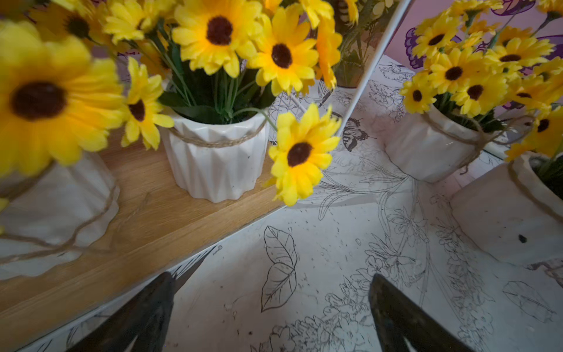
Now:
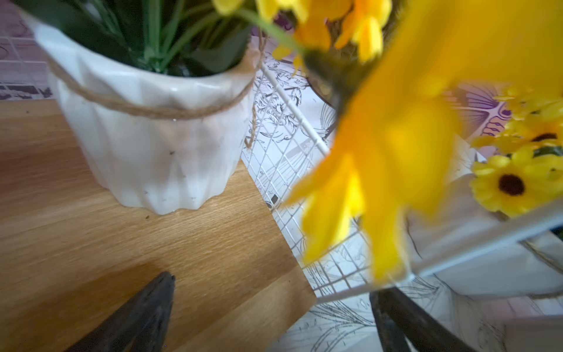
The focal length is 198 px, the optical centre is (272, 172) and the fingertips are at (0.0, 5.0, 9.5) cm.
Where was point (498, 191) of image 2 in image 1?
[413, 101]
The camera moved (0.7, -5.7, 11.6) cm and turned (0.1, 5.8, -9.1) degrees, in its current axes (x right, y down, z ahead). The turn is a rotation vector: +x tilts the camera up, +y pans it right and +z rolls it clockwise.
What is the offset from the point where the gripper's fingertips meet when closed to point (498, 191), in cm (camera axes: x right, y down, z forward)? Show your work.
Match in image 1: (413, 101)
Lens distortion: small
Corrected for the turn = (413, 101) rotated by (-0.1, -5.8, 9.1) degrees = (393, 126)
Parallax in x = 393 - 498 = -105 px
Pixels from centre = 393 - 272 = 121 px
Depth = (focal length * move right - pixels from centre * move ahead) / parallax = (198 * 0.7 - 121 * 11.6) / (-105) = (138.6 - 1403.6) / (-105) = -1265 / (-105) = 12.0 cm
Right of the camera = (x - centre x) * depth / focal length = (498 - 272) * 12.0 / 198 = 13.7 cm
Down from the camera = (y - centre y) * depth / focal length = (191 - 172) * 12.0 / 198 = 1.2 cm
From the fingertips = (right, down, depth) - fingertips = (13.7, 1.2, 12.0) - (0.0, 5.0, 9.5) = (13.7, -3.8, 2.5) cm
Would the fingertips close on that exact spot? no
